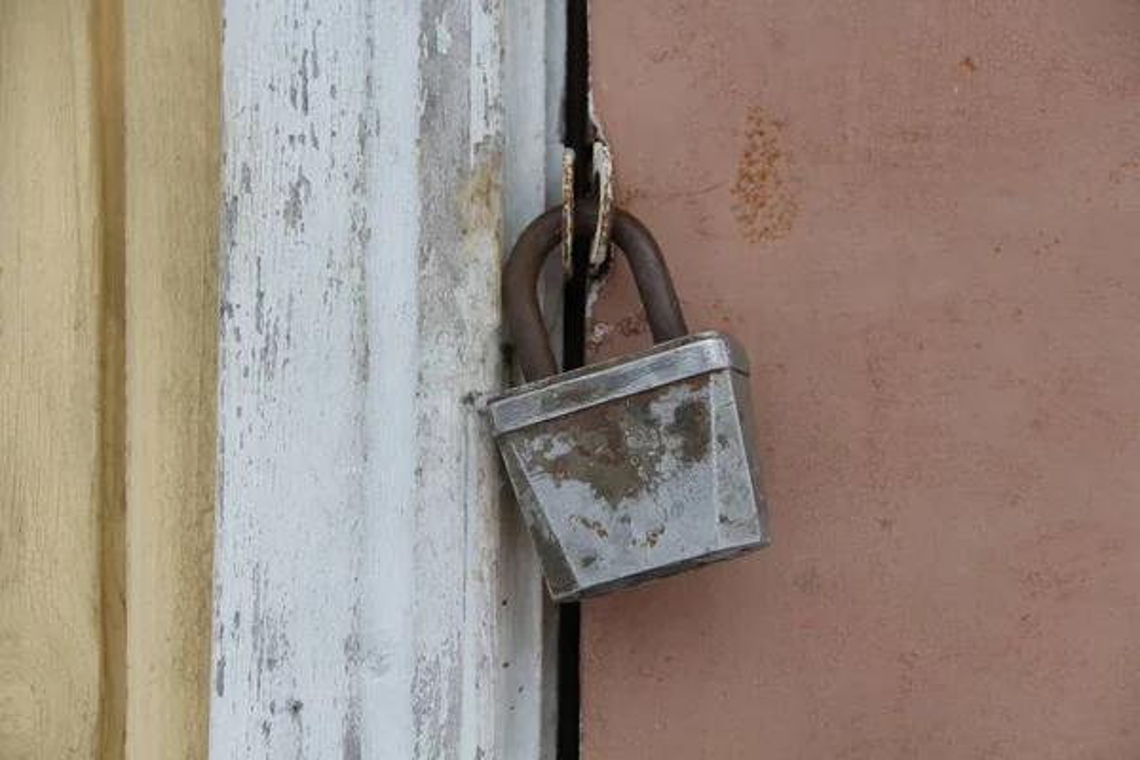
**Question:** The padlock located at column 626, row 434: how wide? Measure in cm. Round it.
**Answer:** About 8 cm

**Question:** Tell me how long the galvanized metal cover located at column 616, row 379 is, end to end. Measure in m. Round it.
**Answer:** About 0.08 m

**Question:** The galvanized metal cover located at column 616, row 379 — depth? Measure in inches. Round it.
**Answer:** About 21 in

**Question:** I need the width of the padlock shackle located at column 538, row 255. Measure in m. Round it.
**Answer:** About 0.06 m

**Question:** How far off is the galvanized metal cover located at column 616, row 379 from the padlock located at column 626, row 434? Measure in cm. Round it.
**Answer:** About 2 cm

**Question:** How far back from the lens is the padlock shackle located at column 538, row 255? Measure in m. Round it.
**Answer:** About 0.58 m

